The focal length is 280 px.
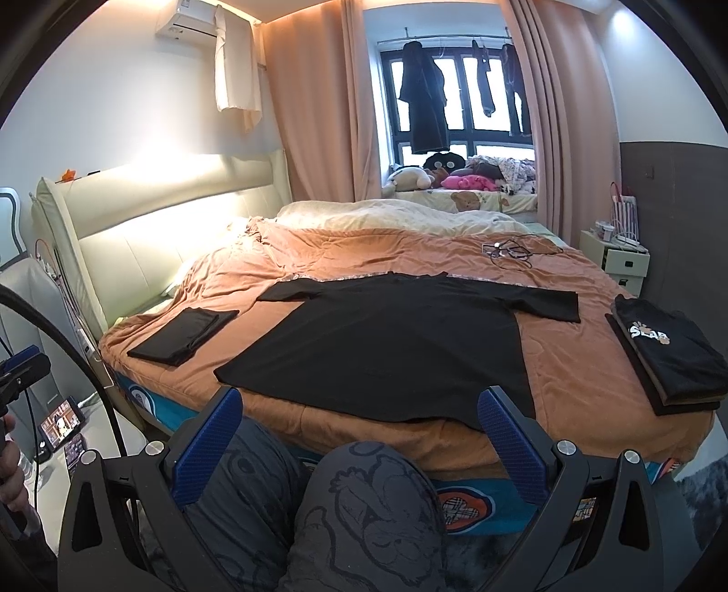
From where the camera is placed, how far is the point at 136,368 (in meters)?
0.542

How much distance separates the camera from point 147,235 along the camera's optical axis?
2.864ft

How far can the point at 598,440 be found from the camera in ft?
0.938

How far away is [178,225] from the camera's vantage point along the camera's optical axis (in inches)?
40.20

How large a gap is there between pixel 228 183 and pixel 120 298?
0.852 m

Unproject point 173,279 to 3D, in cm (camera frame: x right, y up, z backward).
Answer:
(-76.7, 11.6, -99.5)

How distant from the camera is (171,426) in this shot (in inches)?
21.99

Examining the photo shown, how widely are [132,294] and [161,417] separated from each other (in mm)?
533

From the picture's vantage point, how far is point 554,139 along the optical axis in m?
1.258

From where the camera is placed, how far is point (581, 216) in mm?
1400

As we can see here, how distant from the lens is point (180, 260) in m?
1.026

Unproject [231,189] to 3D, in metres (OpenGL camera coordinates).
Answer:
(-0.704, 0.633, -1.352)

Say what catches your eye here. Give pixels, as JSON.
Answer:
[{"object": "nightstand", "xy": [614, 255]}]

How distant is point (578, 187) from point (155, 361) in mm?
2133
